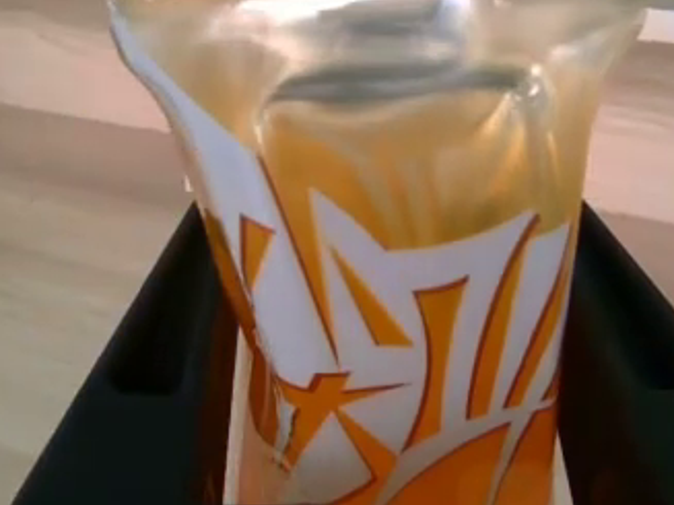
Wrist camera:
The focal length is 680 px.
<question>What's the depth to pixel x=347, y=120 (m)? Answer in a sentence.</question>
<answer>It's 0.073 m away.</answer>
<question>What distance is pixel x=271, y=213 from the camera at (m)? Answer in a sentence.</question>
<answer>I'd say 0.078 m.</answer>
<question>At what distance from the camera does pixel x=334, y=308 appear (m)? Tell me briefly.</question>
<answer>Looks like 0.082 m.</answer>
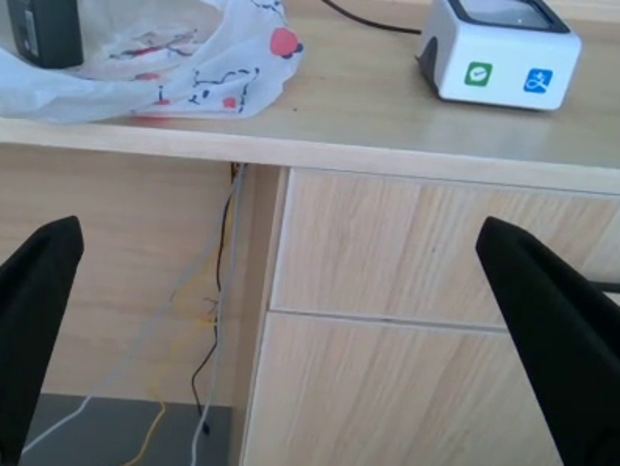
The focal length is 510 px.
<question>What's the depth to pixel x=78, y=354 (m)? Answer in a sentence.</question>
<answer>It's 1.085 m away.</answer>
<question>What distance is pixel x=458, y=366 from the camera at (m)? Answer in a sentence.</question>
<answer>I'd say 0.475 m.</answer>
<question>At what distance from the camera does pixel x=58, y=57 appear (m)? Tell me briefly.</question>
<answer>Looks like 0.384 m.</answer>
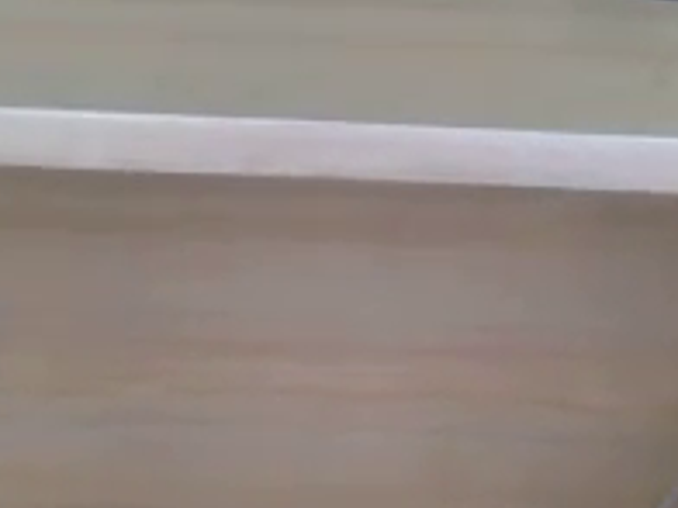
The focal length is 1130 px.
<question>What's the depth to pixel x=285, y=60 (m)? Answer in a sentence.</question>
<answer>It's 0.381 m away.</answer>
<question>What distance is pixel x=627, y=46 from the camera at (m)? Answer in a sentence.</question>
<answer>I'd say 0.409 m.</answer>
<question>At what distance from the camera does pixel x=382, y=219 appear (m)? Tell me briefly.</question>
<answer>Looks like 0.878 m.</answer>
